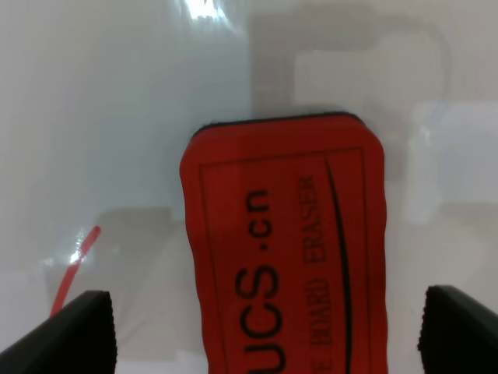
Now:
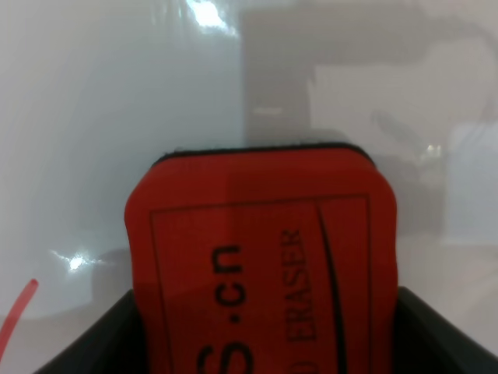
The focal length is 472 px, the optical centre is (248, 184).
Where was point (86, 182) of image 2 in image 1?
[143, 147]
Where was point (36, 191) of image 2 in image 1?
[103, 154]
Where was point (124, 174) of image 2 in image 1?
[173, 140]
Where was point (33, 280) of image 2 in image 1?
[97, 227]
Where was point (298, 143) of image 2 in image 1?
[309, 113]
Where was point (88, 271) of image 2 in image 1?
[143, 219]
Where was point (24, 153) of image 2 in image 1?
[95, 124]
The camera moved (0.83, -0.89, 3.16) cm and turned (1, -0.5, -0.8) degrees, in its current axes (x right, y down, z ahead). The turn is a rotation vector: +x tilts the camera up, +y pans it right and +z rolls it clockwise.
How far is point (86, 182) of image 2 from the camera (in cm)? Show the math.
Same point in image 1: (143, 147)
Lens distortion: small
Without the rotation = (143, 147) rotated by (-1, 0.5, 0.8) degrees = (148, 154)
Parallax in x = 148 − 86 = 62 px
Pixels from centre = 148 − 248 = -100 px
Depth = (focal length × move right − pixels from centre × move ahead) ÷ parallax = (472 × 0.83 − (-100) × 3.16) ÷ 62 = (391.76 − (-316)) ÷ 62 = 707.76 ÷ 62 = 11.4 cm
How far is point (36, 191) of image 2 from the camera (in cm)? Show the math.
Same point in image 1: (103, 154)
Lens distortion: small
Without the rotation = (103, 154) rotated by (-1, 0.5, 0.8) degrees = (108, 160)
Parallax in x = 108 − 36 = 72 px
Pixels from centre = 108 − 248 = -140 px
Depth = (focal length × move right − pixels from centre × move ahead) ÷ parallax = (472 × 0.83 − (-140) × 3.16) ÷ 72 = (391.76 − (-442.4)) ÷ 72 = 834.16 ÷ 72 = 11.6 cm
